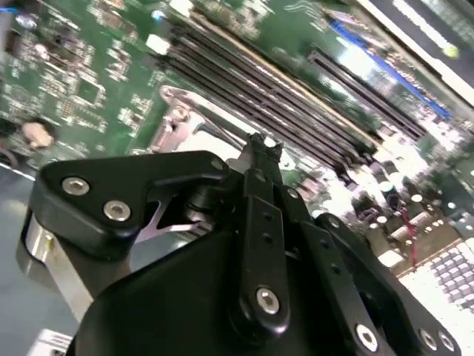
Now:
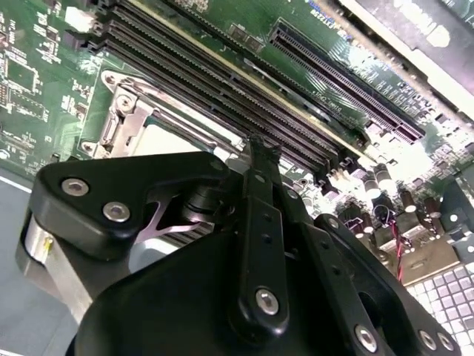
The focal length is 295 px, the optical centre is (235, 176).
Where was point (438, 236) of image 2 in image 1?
[440, 221]
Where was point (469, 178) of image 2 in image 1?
[462, 169]
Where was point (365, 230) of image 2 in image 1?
[378, 219]
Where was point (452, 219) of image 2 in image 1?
[450, 206]
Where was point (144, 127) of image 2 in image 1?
[193, 134]
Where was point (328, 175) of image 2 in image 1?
[348, 170]
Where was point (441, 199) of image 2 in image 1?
[439, 190]
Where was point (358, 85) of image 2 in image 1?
[373, 94]
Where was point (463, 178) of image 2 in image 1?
[457, 170]
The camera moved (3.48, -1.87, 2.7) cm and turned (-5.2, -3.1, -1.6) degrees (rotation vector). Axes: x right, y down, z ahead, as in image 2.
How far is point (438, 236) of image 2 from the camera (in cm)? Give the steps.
Match in image 1: (440, 221)
Lens distortion: small
With the camera's turn undone = (440, 221) rotated by (5.2, 3.1, 1.6) degrees = (461, 201)
Parallax in y = 201 - 236 = -35 px
Pixels from centre = 201 - 176 = 25 px
Depth = (focal length * move down - pixels from centre * move ahead) / parallax = (295 * (-1.87) - 25 * 2.7) / (-35) = (-551.65 - 67.5) / (-35) = -619.15 / (-35) = 17.7 cm
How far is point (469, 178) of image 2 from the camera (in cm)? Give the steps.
Match in image 1: (462, 169)
Lens distortion: small
With the camera's turn undone = (462, 169) rotated by (5.2, 3.1, 1.6) degrees = (490, 148)
Parallax in y = 148 - 178 = -30 px
Pixels from centre = 148 - 176 = -28 px
Depth = (focal length * move down - pixels from centre * move ahead) / parallax = (295 * (-1.87) - (-28) * 2.7) / (-30) = (-551.65 - (-75.6)) / (-30) = -476.05 / (-30) = 15.9 cm
